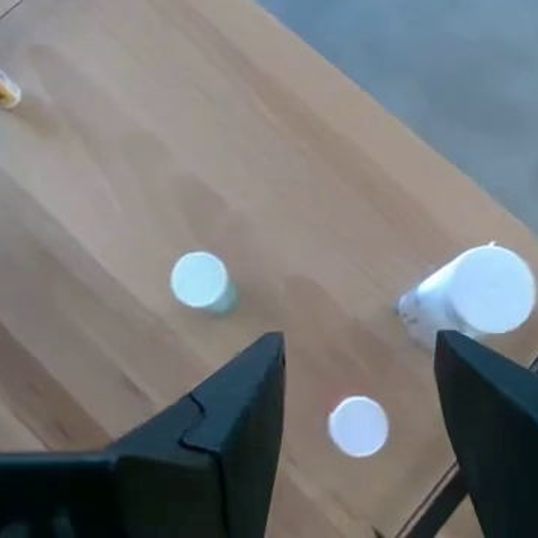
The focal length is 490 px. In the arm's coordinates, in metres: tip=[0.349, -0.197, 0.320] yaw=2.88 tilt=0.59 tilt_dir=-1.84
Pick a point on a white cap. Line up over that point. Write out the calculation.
White cap: pixel (357, 418)
Going straight down, the gripper lands at: (340, 371)
Offset right in the image ≈ 0.006 m
Offset up in the image ≈ -0.023 m
Image right, in the arm's axes = (cos(yaw), sin(yaw)) = (cos(2.88), sin(2.88)) = (-0.966, 0.259)
Image up, in the arm's axes = (-sin(yaw), cos(yaw)) = (-0.259, -0.966)
Move = offset right · image right + offset up · image up = 0.006 · (-0.966, 0.259) + (-0.023) · (-0.259, -0.966) = (0.000, 0.024) m
Target = tip + move = (0.349, -0.197) + (0.000, 0.024) = (0.349, -0.173) m
Distance to move = √(0.000² + 0.024²) = 0.024 m
Lined up before moving (within 0.02 m)? 0.024 ≥ 0.02, so no
